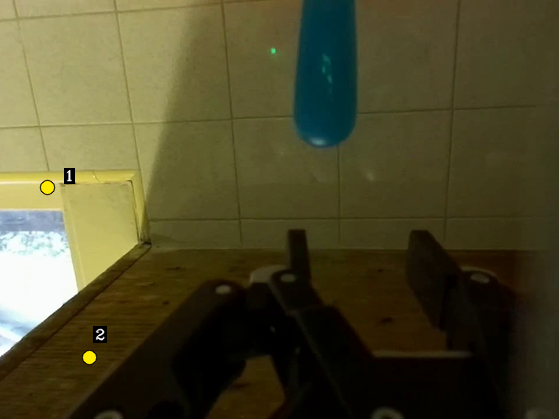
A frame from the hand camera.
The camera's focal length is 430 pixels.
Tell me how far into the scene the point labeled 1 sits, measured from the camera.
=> 51.8cm
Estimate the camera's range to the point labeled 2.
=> 29.7cm
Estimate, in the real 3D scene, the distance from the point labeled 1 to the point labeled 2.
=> 29.7cm
